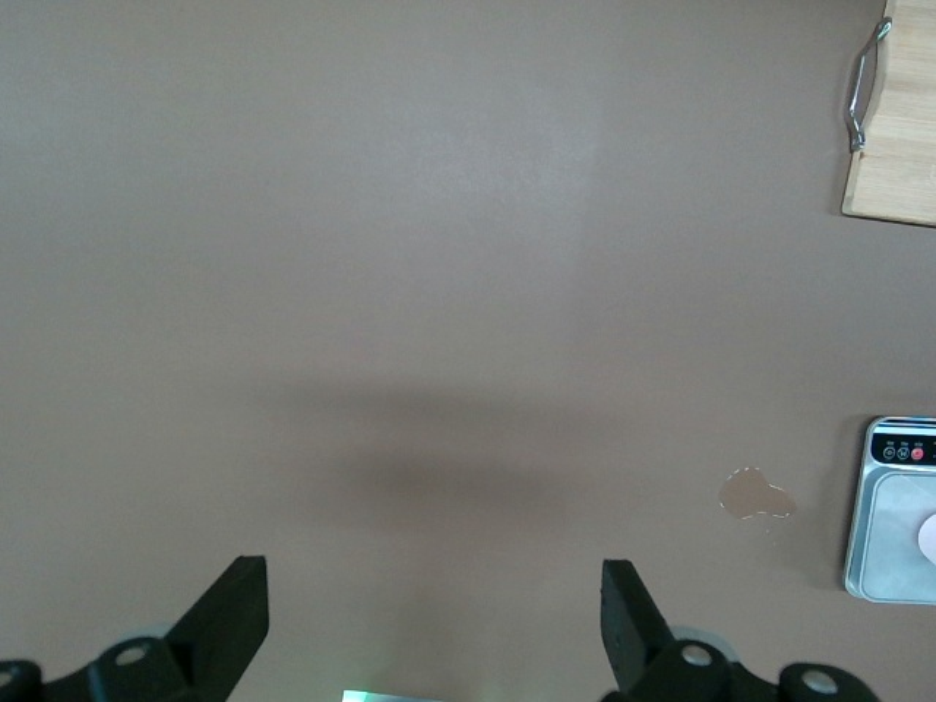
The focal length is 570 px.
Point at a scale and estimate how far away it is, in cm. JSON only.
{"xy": [887, 556], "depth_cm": 58.3}
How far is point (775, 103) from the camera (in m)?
0.541
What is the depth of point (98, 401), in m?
0.597
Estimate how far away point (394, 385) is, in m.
0.592
